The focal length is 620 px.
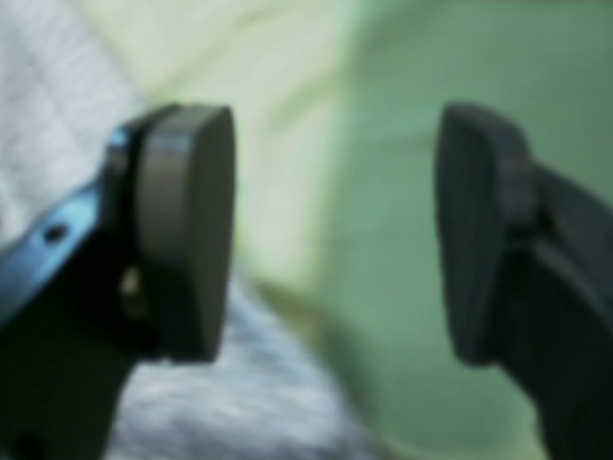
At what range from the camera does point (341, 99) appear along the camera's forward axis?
26.7cm

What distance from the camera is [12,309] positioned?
0.069m

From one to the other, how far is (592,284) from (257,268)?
0.178 m

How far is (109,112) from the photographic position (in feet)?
0.965

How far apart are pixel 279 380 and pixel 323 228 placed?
5.9cm

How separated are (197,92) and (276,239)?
8.9 centimetres

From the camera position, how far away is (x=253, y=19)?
297 mm

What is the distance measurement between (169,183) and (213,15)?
24.4 centimetres

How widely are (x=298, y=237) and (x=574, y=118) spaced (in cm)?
12.1

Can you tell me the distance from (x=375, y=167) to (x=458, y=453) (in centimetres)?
11.0

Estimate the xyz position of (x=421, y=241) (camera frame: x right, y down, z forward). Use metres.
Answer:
(0.044, 0.004, 0.233)

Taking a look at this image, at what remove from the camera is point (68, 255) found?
78mm

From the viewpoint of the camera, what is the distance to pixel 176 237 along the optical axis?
8.5 centimetres

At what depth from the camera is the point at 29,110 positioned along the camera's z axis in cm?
30.9

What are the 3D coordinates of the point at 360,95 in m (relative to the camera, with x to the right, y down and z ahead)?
(0.024, -0.059, 0.266)

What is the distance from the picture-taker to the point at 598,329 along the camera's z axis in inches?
2.62

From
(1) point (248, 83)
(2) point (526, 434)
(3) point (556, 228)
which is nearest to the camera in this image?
(3) point (556, 228)

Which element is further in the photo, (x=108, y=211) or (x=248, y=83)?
(x=248, y=83)

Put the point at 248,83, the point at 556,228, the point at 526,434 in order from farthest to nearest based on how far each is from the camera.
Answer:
the point at 248,83
the point at 526,434
the point at 556,228

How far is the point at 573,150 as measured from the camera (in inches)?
9.35

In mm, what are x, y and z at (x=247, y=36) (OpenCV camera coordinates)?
(-29, -94, 294)

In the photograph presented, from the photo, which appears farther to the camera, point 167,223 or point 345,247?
point 345,247

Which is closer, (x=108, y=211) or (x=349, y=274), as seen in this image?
(x=108, y=211)
